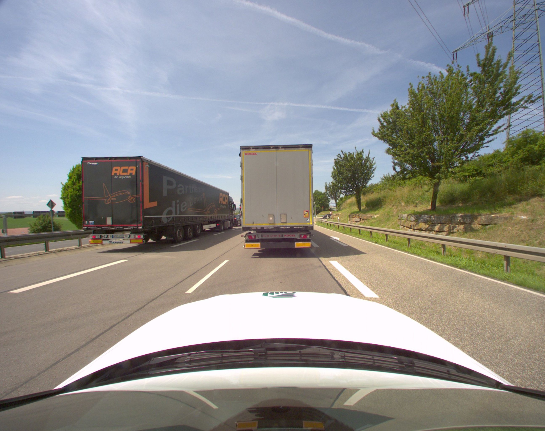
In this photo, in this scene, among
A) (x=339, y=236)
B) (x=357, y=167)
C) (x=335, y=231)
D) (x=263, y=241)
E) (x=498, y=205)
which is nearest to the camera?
(x=263, y=241)

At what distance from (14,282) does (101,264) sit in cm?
182

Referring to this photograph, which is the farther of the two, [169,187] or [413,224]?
[413,224]

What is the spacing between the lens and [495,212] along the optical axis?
345 inches

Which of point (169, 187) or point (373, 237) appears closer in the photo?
point (169, 187)

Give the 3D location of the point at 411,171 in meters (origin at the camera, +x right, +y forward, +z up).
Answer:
(7.07, 10.63, 2.21)

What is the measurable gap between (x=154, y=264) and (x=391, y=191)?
21574 mm

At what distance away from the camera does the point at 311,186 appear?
7.08 metres

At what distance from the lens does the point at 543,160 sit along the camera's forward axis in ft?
34.4

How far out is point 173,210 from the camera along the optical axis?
35.3 feet

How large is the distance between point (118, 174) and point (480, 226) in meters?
15.5

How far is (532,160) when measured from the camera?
10890 mm

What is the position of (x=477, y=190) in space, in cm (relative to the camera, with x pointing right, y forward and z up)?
(1141, 1157, 134)

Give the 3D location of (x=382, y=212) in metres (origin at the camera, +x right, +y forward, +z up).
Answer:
(10.21, 19.53, 0.16)

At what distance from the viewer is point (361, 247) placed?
31.0 feet

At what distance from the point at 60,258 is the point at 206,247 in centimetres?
520

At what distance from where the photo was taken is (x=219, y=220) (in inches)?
765

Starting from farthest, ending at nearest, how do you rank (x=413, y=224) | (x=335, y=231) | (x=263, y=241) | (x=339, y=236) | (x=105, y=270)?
(x=335, y=231) → (x=339, y=236) → (x=413, y=224) → (x=263, y=241) → (x=105, y=270)

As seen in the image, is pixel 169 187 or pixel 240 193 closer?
pixel 240 193

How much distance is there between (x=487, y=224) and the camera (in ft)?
28.7

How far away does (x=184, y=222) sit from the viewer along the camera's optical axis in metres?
11.9

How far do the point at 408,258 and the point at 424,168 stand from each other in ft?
17.6

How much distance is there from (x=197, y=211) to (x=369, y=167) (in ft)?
58.1
